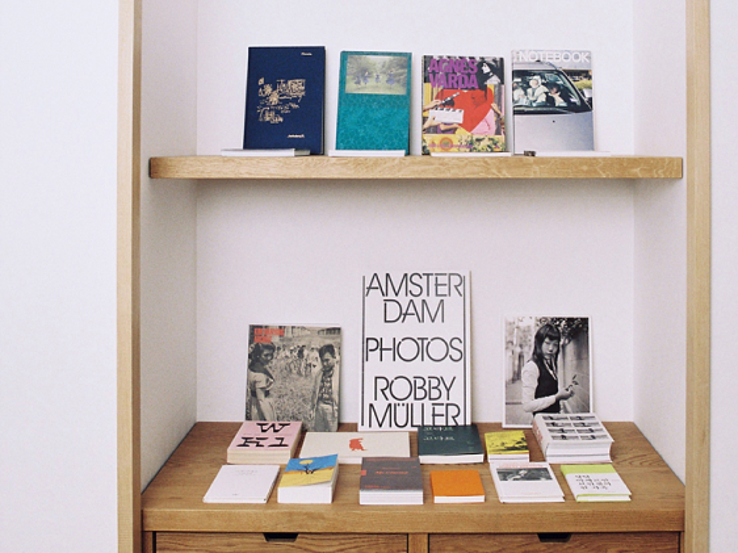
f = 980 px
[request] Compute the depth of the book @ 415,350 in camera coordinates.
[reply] Roughly 222.0 cm from the viewpoint.
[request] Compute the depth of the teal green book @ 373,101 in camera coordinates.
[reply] Roughly 218.0 cm from the viewpoint.
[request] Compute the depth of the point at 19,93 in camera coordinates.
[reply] Roughly 181.5 cm from the viewpoint.
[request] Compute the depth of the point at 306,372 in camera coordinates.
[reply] Roughly 222.7 cm from the viewpoint.
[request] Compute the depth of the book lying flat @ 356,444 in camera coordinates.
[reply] Roughly 209.1 cm from the viewpoint.
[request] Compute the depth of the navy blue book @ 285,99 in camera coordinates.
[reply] Roughly 217.7 cm from the viewpoint.
